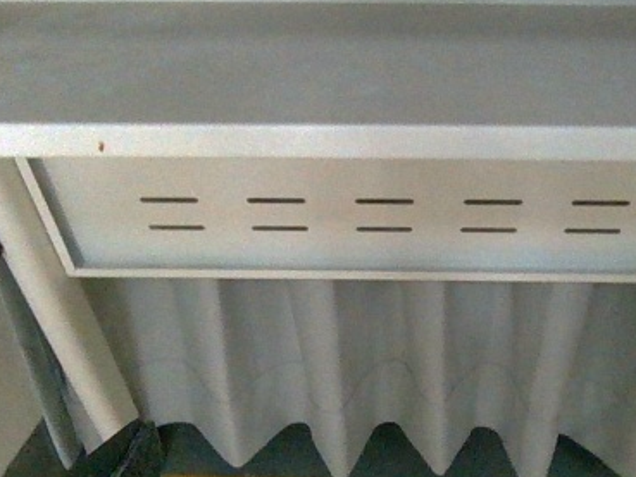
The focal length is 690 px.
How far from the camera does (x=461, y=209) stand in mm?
593

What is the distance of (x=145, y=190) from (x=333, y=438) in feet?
1.127

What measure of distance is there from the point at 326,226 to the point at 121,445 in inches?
20.89

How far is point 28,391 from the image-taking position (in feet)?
2.349

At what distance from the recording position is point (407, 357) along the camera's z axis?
0.730m

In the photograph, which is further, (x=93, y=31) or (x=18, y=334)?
(x=18, y=334)

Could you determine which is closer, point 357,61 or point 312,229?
point 357,61

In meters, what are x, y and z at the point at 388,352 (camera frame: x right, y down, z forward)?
(0.077, 0.124, 0.742)

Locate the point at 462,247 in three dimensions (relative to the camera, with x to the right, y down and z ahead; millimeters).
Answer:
(132, 8, 619)

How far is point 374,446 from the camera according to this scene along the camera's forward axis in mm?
815

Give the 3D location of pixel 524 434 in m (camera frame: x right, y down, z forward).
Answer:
(0.223, 0.212, 0.716)

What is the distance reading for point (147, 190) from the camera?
586 millimetres

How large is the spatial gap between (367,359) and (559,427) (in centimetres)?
21.8

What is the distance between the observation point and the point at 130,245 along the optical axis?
0.617 m

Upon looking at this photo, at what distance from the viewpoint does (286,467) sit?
0.835 meters

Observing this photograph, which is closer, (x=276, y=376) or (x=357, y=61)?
(x=357, y=61)

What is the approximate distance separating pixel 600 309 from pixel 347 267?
274 mm

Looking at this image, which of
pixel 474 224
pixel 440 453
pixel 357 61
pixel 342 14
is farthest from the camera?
pixel 440 453

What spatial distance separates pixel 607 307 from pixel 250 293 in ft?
1.220

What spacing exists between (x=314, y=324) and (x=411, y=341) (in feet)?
0.348

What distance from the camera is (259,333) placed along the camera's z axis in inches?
29.90

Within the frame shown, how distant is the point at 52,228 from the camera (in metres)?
0.595

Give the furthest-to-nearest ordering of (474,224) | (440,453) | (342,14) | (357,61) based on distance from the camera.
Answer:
1. (440,453)
2. (474,224)
3. (342,14)
4. (357,61)
